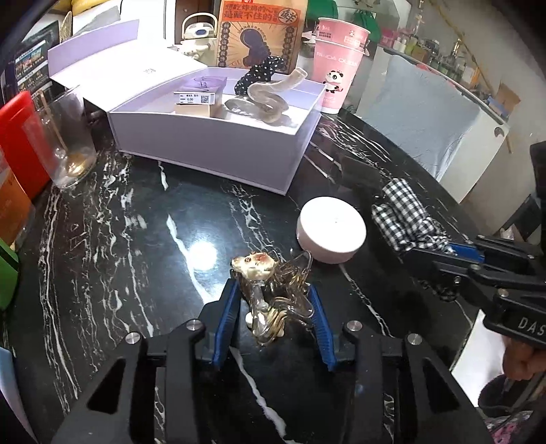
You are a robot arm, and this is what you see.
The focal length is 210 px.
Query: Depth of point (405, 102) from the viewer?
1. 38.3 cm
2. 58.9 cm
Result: 2. 58.9 cm
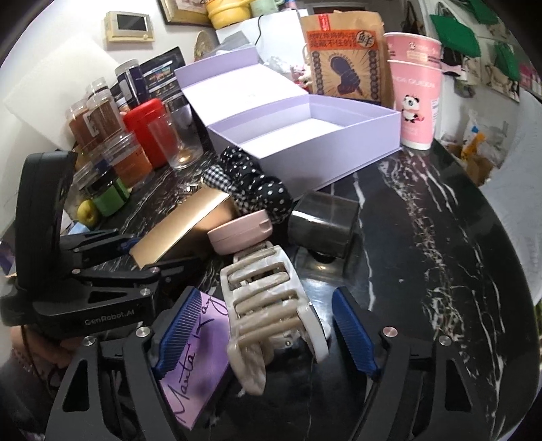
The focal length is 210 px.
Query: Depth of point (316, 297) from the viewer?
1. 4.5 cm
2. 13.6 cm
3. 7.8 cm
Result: 2. 13.6 cm
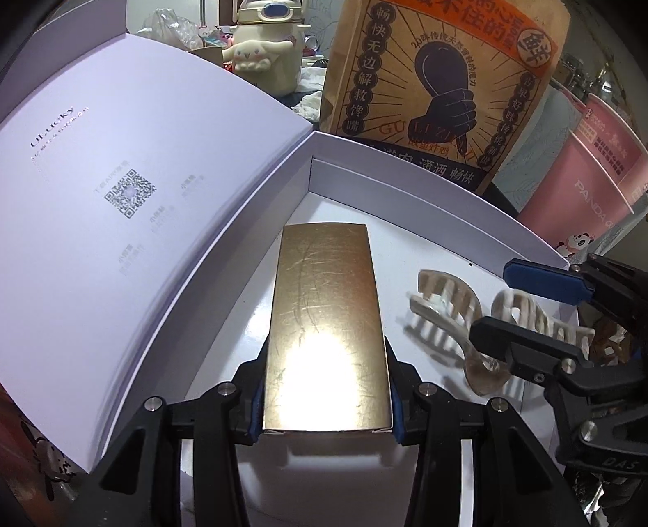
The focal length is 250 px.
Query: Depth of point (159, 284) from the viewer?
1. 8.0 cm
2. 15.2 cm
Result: 1. 8.0 cm
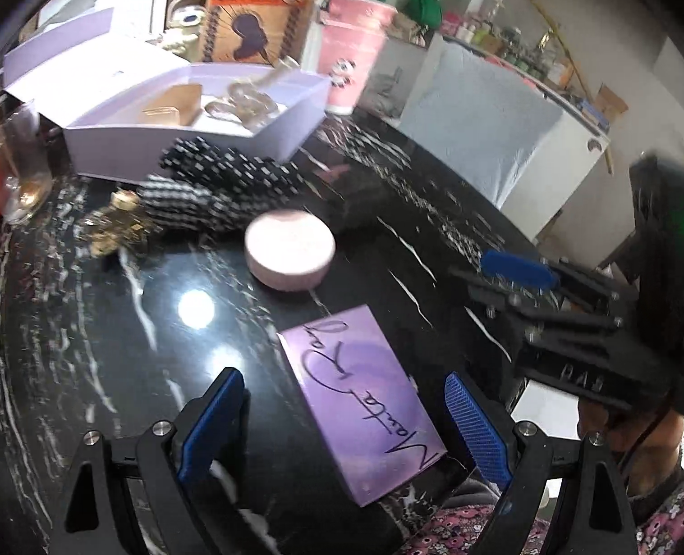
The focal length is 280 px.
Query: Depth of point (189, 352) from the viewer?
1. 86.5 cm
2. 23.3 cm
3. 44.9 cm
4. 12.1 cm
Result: 4. 12.1 cm
